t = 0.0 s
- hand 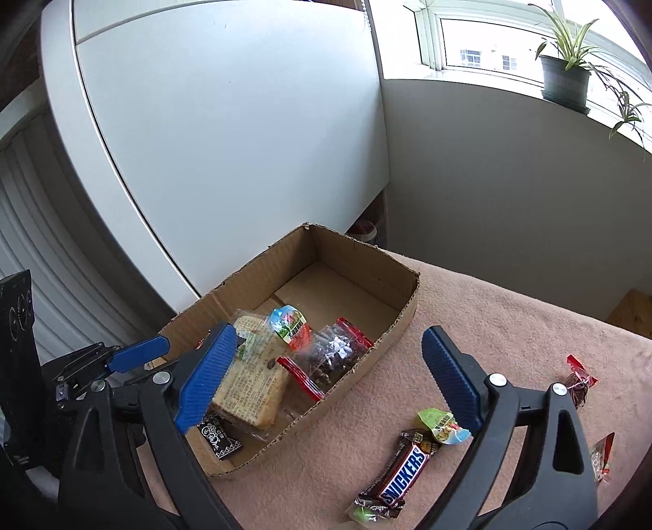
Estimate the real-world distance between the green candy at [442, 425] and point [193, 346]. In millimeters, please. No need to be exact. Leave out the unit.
273
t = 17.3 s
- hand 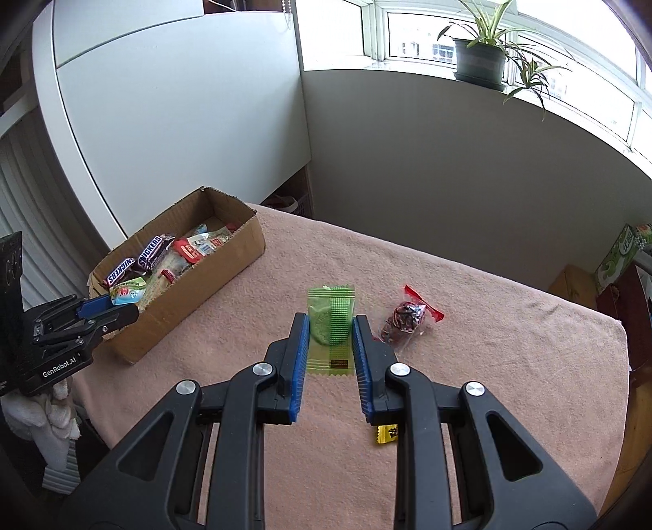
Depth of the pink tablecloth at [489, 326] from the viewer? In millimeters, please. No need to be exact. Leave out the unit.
233
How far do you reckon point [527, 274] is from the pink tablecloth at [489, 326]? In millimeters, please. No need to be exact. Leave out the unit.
681
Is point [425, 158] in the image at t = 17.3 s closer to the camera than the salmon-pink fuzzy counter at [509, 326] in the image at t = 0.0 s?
no
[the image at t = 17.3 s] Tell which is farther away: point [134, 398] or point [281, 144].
point [281, 144]
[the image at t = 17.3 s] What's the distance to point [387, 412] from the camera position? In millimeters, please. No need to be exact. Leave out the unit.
64
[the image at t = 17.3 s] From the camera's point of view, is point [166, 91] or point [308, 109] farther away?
point [308, 109]
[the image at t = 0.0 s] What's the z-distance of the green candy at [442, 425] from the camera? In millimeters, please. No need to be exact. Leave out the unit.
157
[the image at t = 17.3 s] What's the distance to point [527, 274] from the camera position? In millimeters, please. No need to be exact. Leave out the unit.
675
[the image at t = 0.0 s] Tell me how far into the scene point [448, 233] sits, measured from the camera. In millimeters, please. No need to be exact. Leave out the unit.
731
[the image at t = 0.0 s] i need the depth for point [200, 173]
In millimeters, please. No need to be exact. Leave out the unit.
261
